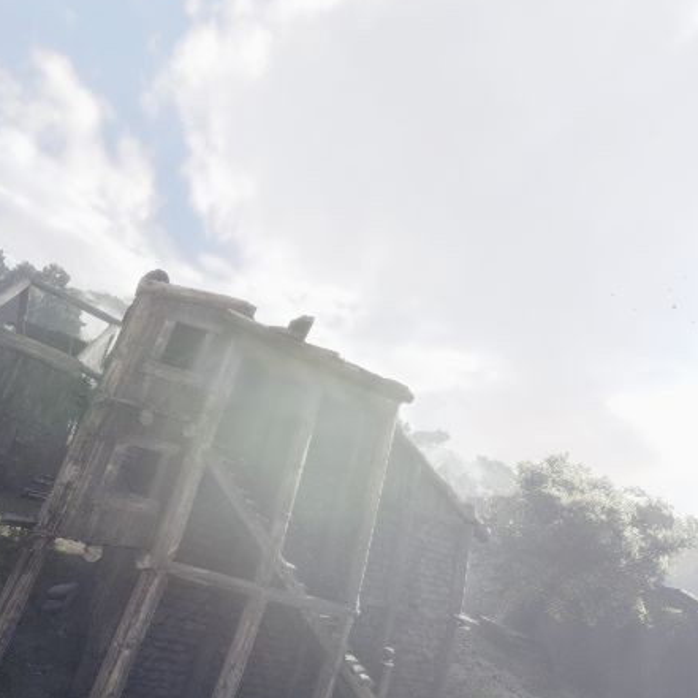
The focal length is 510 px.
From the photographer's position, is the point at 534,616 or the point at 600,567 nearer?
the point at 600,567

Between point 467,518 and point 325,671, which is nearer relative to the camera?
point 325,671

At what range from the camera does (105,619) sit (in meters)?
11.0

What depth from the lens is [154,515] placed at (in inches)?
396

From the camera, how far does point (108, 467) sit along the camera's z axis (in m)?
9.79

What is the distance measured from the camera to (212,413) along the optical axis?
10781mm

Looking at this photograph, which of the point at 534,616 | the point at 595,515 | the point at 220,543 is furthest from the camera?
the point at 534,616

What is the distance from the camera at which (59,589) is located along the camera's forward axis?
46.7 feet

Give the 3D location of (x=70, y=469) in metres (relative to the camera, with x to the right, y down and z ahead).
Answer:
(-5.47, 2.40, 9.44)

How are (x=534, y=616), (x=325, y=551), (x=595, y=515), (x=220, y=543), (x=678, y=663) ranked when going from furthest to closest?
(x=534, y=616), (x=678, y=663), (x=595, y=515), (x=325, y=551), (x=220, y=543)

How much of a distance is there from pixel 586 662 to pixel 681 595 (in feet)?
23.6

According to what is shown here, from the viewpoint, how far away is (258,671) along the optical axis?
12480 millimetres

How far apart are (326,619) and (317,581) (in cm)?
228

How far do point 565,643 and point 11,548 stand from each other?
25202mm

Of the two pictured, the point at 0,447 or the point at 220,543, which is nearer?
the point at 220,543

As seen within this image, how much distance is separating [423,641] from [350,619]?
4.67 metres

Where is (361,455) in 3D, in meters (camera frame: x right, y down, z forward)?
(0.33, 3.26, 14.99)

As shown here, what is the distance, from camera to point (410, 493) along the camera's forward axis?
15.5 m

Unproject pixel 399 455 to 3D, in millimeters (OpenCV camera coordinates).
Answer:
(1526, 3387, 15644)

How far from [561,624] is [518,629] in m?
3.71

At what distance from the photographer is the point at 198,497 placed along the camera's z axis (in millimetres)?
12543

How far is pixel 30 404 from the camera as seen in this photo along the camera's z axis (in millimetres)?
20886

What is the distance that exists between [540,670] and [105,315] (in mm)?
30363
